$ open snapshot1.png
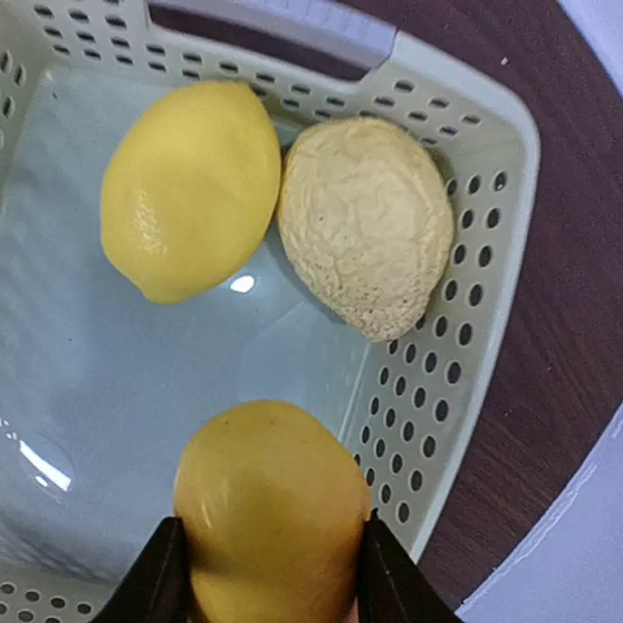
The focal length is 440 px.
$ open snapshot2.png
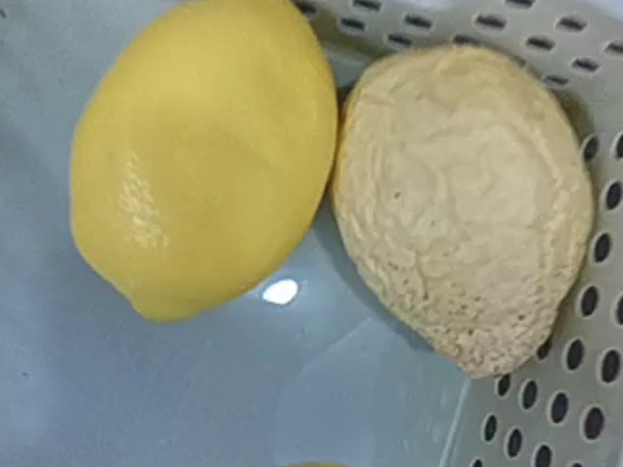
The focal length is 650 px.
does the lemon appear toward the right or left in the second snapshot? left
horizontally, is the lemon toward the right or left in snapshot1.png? left
